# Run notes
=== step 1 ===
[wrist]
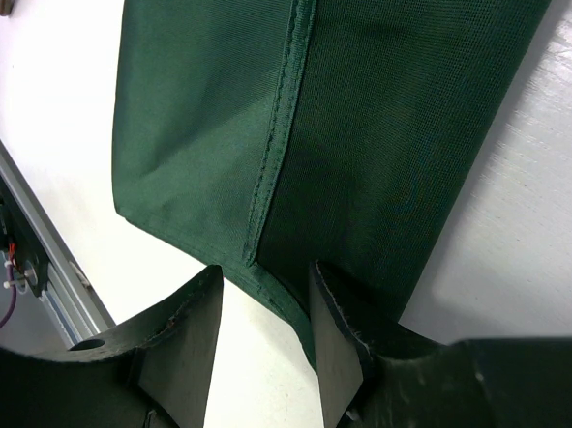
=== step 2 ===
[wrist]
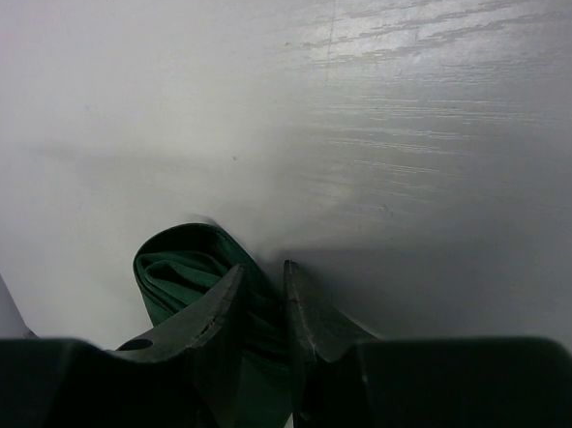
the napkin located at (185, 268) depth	14.9 centimetres
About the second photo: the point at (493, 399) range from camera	3.1 centimetres
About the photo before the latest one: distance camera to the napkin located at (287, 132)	13.9 centimetres
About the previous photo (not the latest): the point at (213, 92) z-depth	16.4 centimetres
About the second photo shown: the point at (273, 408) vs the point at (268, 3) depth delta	6.1 centimetres
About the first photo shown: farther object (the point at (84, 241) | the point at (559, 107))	The point at (84, 241)
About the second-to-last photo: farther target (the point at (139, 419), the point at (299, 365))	The point at (299, 365)
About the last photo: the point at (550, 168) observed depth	8.2 centimetres
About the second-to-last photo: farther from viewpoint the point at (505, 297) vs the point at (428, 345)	The point at (505, 297)
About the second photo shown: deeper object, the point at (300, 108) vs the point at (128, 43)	The point at (128, 43)
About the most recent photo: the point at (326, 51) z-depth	10.5 centimetres
